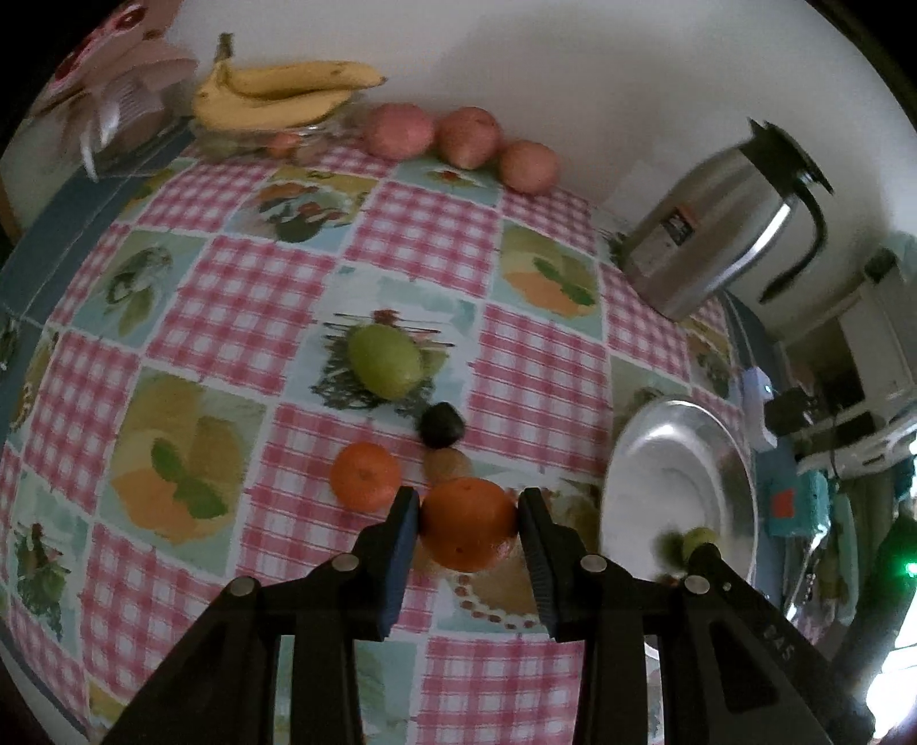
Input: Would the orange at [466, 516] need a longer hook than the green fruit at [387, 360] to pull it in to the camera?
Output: no
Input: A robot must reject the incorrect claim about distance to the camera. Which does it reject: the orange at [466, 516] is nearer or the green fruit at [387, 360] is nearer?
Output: the green fruit is nearer
